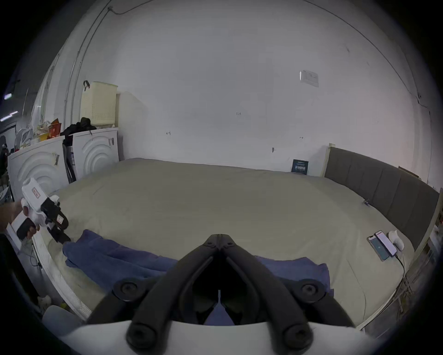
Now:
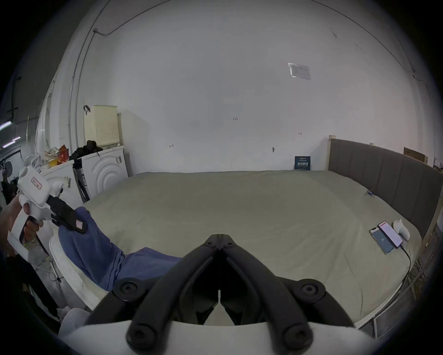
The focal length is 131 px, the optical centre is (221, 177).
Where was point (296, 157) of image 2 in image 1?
[294, 160]
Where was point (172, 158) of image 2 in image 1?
[167, 146]
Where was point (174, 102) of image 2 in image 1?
[178, 88]
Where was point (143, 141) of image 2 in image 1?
[139, 125]
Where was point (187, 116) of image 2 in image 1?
[189, 104]
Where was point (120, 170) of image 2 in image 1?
[111, 153]
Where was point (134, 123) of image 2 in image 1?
[133, 105]
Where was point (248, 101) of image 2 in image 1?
[254, 97]
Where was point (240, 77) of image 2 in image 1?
[249, 72]
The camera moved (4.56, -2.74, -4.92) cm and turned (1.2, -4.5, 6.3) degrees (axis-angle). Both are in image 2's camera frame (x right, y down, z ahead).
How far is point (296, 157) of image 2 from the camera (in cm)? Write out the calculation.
Match in image 1: (294, 160)
Lens distortion: too large to triangulate
Estimated depth ≈ 111.0 cm
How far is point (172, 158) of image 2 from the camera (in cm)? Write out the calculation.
Match in image 1: (167, 146)
Lens distortion: small
With the camera's turn undone = (167, 146) rotated by (-1.2, 4.5, -6.3) degrees = (176, 155)
Shift in x = 176 − 172 = 4 px, too small to triangulate
Estimated depth ≈ 126.4 cm
